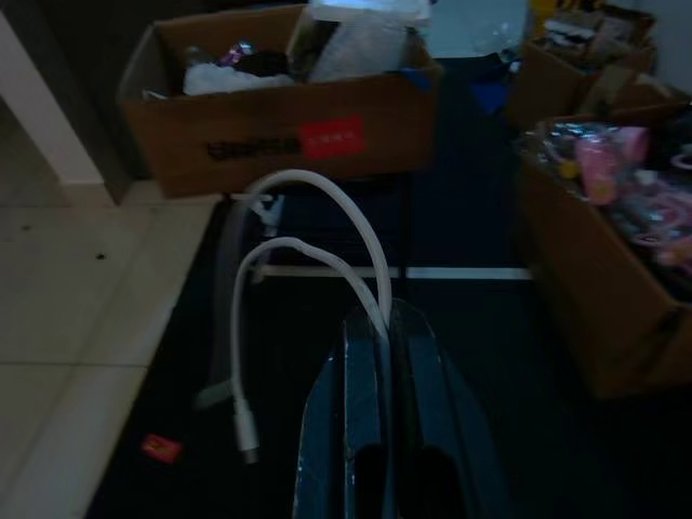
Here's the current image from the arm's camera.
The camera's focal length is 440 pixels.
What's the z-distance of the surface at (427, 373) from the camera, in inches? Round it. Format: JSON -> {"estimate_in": 3}
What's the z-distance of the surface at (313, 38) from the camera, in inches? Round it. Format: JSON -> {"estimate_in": 30}
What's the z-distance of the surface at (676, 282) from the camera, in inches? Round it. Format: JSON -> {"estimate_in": 24}
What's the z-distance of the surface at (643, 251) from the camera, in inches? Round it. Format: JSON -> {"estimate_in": 26}
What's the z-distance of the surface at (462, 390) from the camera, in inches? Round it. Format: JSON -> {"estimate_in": 3}
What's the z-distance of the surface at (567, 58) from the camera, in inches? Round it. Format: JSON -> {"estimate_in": 47}
